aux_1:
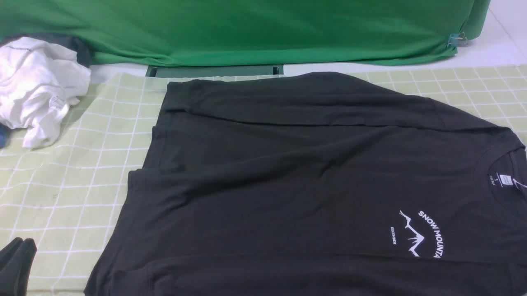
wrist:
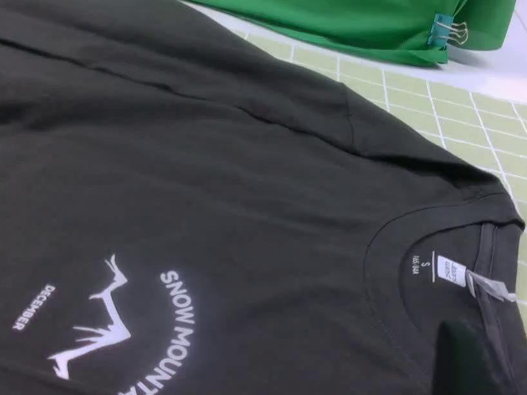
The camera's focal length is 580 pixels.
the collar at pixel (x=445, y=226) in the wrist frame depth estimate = 40.1 cm
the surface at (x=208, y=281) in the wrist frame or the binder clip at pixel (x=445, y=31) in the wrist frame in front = the surface at (x=208, y=281) in the wrist frame
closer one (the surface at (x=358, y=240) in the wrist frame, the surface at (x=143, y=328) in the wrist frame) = the surface at (x=143, y=328) in the wrist frame
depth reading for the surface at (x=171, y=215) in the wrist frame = 35.6 cm
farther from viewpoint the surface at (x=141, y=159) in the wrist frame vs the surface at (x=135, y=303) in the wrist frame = the surface at (x=141, y=159) in the wrist frame
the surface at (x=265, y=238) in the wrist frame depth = 35.7 cm
